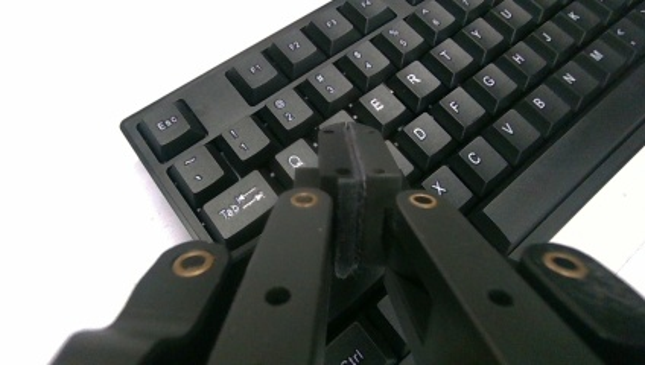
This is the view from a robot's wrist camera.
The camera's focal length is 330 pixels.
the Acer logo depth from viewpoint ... can't see any Acer logo
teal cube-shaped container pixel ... not in view
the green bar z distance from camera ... no green bar in view
long smooth space bar pixel ... <571, 152>
